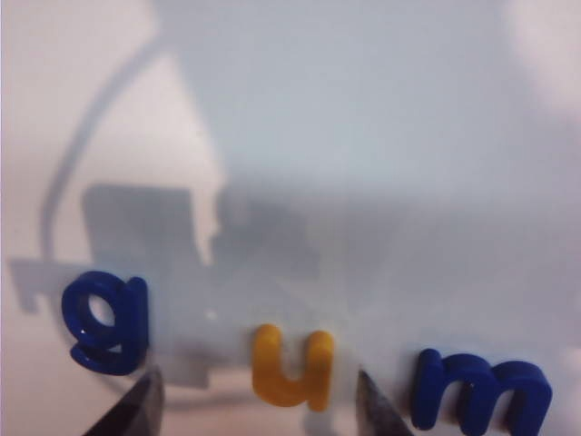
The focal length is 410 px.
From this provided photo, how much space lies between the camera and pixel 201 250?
10.8 centimetres

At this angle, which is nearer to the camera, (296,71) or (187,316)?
(296,71)

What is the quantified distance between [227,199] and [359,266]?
37 millimetres

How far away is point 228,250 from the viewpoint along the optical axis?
4.21 inches

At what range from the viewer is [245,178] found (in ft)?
0.325

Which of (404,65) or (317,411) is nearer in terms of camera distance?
(404,65)

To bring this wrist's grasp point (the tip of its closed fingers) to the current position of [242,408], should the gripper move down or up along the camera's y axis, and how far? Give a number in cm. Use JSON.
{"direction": "down", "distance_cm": 2.1}

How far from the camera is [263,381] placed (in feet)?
0.380

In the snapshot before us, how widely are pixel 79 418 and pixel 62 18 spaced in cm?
12.2

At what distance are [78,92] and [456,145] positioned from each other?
8.7cm

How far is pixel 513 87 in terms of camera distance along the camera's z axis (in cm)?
8.4

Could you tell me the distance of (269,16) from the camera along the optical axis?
0.085 metres

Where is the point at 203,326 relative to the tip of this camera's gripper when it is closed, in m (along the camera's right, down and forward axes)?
(-0.017, -0.006, 0.021)

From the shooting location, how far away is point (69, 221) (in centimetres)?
11.0

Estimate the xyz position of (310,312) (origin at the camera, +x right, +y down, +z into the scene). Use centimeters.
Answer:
(0.4, 2.6, 11.1)

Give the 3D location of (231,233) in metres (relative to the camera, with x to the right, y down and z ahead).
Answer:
(-0.016, 0.004, 0.105)

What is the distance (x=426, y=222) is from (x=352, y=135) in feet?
0.089

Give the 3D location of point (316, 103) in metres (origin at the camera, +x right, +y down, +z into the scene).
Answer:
(0.005, -0.025, 0.090)

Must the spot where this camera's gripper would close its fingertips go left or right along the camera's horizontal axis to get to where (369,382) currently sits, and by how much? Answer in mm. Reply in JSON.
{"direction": "right", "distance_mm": 28}

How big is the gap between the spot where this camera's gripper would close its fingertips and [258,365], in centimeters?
1.9

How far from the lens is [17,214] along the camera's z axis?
4.38 inches

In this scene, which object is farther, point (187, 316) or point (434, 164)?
point (187, 316)

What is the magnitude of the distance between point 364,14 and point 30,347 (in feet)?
0.439

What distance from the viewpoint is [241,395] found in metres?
0.125
